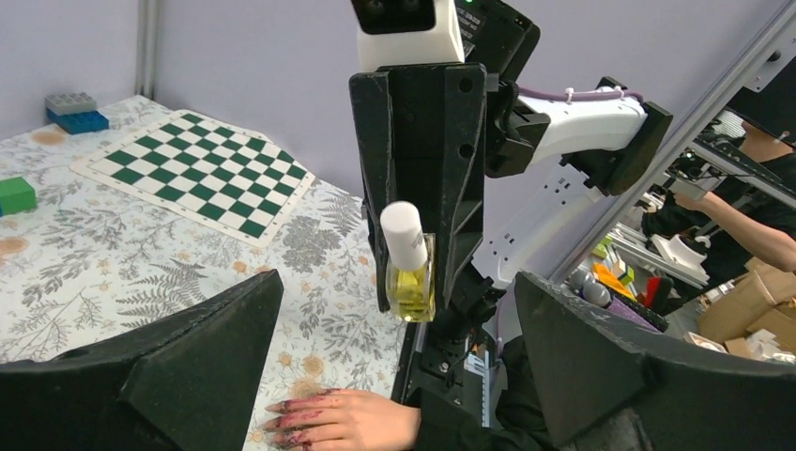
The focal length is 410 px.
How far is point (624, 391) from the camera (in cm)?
7.5
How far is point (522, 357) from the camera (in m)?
0.653
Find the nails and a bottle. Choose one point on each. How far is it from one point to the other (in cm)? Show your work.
Nails: at (270, 425), depth ≈ 45.6 cm
Bottle: at (410, 277), depth ≈ 17.9 cm
Difference across the image ≈ 25.2 cm
Depth difference = 45.6 − 17.9 = 27.7 cm
Straight-line distance = √(difference across the image² + depth difference²) = √(25.2² + 27.7²) = 37.4 cm
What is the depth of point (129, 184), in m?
0.659
